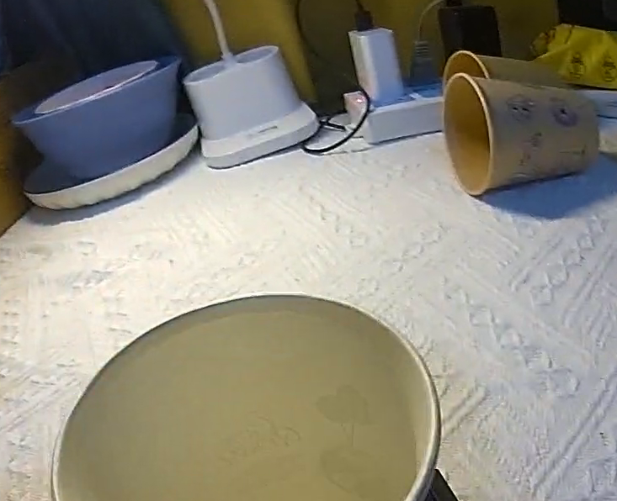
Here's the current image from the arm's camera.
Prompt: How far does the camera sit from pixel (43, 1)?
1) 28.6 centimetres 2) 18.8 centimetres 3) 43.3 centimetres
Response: 3) 43.3 centimetres

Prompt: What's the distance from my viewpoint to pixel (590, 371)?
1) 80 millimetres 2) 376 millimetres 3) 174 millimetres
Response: 3) 174 millimetres

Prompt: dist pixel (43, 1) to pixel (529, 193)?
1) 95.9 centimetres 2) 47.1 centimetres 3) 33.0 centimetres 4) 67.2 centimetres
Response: 2) 47.1 centimetres

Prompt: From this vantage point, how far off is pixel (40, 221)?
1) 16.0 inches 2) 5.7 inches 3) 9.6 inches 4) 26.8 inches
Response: 1) 16.0 inches

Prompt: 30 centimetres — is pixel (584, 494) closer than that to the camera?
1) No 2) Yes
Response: 2) Yes

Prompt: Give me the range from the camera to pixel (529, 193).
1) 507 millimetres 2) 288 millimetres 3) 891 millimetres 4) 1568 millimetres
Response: 2) 288 millimetres

